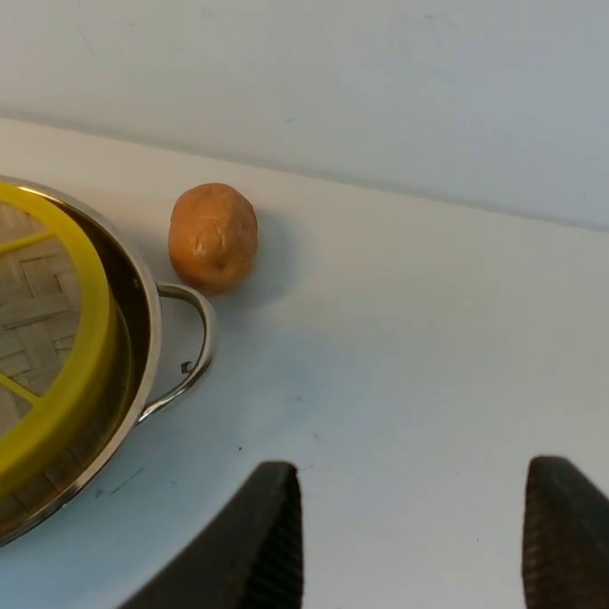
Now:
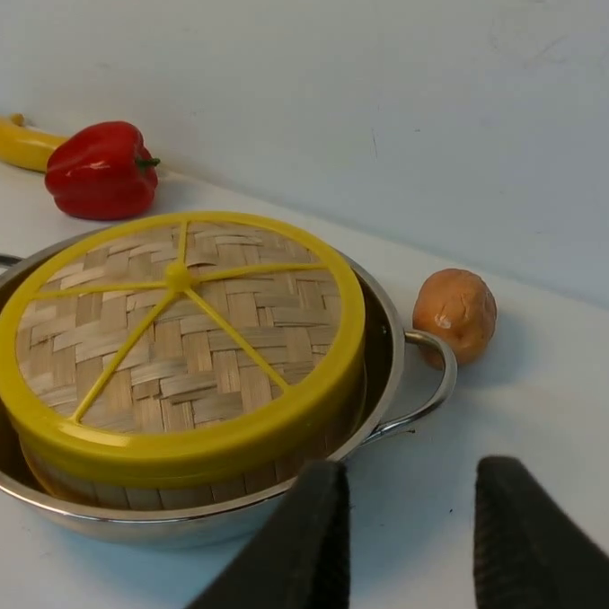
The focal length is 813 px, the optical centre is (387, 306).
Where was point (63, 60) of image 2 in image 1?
out of view
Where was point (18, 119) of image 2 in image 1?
out of view
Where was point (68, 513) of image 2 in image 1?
out of view
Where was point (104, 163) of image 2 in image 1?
out of view
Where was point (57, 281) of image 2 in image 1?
out of view
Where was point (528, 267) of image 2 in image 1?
[284, 154]
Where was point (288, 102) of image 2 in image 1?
out of view
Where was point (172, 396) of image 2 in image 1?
out of view
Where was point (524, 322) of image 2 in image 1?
[288, 219]
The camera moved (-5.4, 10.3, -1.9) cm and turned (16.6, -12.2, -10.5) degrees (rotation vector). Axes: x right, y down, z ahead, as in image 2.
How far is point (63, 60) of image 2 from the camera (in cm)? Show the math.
Match in image 1: out of view, so can't triangulate
Depth by eye ≈ 78.7 cm
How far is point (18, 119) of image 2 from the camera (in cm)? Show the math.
Match in image 1: out of view, so can't triangulate
Depth by eye ≈ 84.6 cm
